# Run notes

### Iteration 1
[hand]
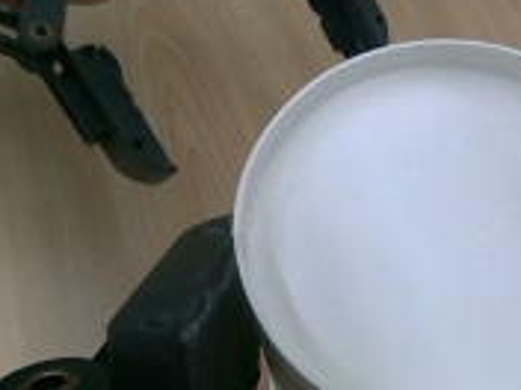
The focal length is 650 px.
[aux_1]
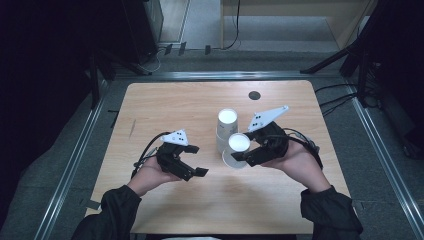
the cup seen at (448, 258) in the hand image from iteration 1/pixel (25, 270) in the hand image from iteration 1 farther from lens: Pixel (25, 270) in the hand image from iteration 1.
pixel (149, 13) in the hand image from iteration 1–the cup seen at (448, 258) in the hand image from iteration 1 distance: 0.364 m.

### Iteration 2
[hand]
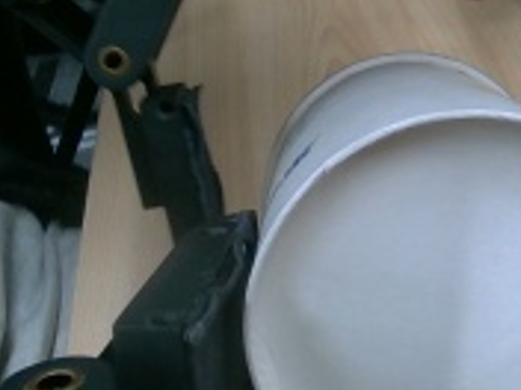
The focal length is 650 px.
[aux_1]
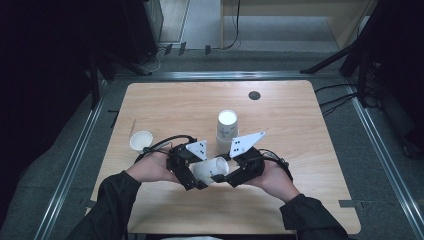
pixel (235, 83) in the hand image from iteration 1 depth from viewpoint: 0.373 m.
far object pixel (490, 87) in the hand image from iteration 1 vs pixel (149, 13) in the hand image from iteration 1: Pixel (149, 13) in the hand image from iteration 1.
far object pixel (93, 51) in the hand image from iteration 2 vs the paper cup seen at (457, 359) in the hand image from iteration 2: Pixel (93, 51) in the hand image from iteration 2.
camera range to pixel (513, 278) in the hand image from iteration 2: 0.076 m.
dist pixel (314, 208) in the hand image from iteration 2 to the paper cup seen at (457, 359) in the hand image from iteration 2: 0.027 m.
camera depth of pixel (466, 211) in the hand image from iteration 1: 0.086 m.
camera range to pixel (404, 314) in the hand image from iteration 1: 0.081 m.
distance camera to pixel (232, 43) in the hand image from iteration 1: 0.389 m.
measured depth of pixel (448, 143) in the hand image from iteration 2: 0.074 m.
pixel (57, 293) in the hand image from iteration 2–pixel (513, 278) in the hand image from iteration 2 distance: 0.265 m.
